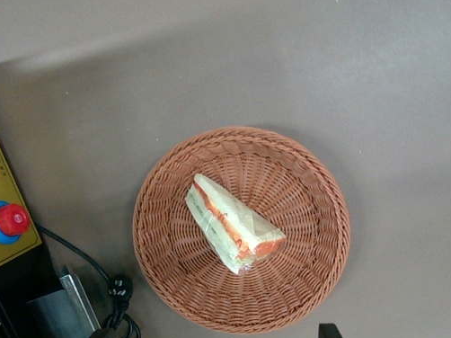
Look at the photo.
Suppose a hand passes sideways just in front of the lens, blocking the sandwich earlier than the red button @ (3, 222). From which side, left or right, did it enter?
Right.
Suppose the frame gets spun around a half turn. Would the red button @ (3, 222) then be to the right or left of the sandwich?
Right.
